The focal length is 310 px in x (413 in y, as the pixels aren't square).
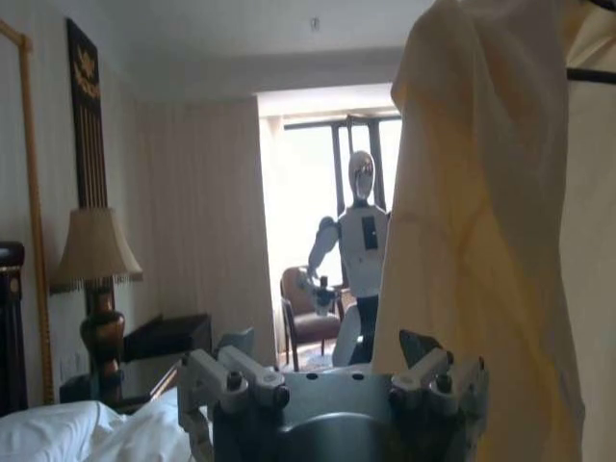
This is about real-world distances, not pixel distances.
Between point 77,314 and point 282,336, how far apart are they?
2.020 m

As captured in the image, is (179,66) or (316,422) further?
(179,66)

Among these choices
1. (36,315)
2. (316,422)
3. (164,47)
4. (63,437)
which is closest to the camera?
(316,422)

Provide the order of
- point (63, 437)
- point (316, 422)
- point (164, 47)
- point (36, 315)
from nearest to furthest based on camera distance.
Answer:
point (316, 422), point (63, 437), point (36, 315), point (164, 47)

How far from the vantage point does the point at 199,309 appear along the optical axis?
3.185 metres

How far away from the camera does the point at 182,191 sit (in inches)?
126.20

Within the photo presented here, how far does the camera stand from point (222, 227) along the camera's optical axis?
328.0 cm

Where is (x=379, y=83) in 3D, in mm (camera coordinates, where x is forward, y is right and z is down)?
(3402, 732, -1237)

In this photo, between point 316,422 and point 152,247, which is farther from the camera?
point 152,247

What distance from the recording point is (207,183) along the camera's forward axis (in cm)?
327.0

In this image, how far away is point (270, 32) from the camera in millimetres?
2812

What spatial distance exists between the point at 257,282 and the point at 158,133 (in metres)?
1.519

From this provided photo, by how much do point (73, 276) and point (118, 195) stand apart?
1.022 meters

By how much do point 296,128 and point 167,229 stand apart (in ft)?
7.363

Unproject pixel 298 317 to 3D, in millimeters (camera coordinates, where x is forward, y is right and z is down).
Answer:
(3473, -151, 685)

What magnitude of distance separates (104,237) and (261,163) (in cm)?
189.4

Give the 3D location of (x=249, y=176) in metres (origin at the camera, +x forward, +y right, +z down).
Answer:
(3.357, -0.672, -0.467)

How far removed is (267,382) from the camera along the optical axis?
127mm

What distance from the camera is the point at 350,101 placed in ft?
12.407

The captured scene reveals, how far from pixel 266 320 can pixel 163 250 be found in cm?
116.2

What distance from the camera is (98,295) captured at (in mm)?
1726

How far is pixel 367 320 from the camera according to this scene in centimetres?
174.4
